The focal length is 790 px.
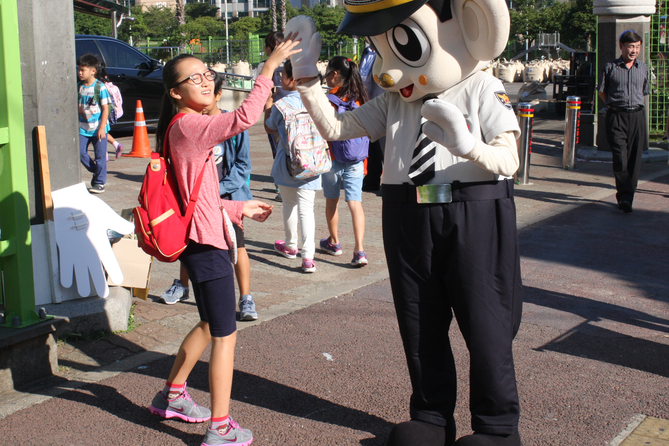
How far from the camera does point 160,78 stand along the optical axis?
14436mm

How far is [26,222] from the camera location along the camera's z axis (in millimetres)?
4056

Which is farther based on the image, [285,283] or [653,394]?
[285,283]

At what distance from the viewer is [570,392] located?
13.4 ft

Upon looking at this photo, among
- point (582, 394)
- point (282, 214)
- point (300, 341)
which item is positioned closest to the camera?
point (582, 394)

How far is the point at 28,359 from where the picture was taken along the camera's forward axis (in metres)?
4.10

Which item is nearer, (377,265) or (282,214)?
(377,265)

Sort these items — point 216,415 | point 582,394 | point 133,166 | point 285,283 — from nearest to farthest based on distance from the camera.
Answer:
point 216,415, point 582,394, point 285,283, point 133,166

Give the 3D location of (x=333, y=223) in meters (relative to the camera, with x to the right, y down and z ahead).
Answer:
(-0.01, 0.00, 6.85)

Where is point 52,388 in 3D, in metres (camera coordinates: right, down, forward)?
(-1.48, 0.87, 4.10)

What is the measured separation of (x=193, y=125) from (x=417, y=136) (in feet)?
3.10

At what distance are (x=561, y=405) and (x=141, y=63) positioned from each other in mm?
11921

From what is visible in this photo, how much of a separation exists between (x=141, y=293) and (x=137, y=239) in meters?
0.74

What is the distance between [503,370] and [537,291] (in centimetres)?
285

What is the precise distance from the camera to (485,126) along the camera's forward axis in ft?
10.6

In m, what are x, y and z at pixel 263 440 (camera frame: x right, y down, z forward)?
(-0.32, 0.98, 3.58)

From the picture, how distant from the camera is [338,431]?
12.0 feet

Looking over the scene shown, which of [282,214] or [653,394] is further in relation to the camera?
[282,214]

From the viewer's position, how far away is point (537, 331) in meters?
5.05

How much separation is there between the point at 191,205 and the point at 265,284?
9.35 feet

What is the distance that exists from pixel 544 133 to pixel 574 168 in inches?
164

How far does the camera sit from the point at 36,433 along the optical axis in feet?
11.8

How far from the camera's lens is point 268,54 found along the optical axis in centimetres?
540
